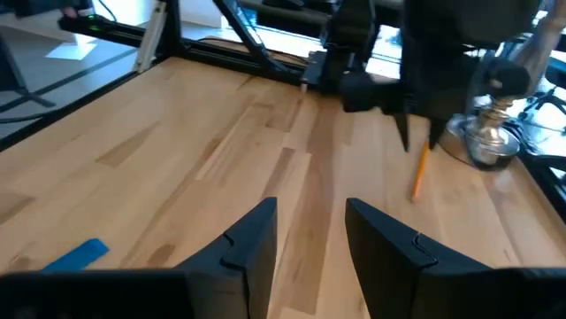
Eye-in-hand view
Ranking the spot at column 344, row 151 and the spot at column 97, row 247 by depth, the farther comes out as the spot at column 344, row 151.
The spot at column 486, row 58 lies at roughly 269 mm from the camera.
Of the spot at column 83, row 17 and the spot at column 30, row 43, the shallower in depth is the spot at column 83, row 17.
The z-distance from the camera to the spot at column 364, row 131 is 498 mm.
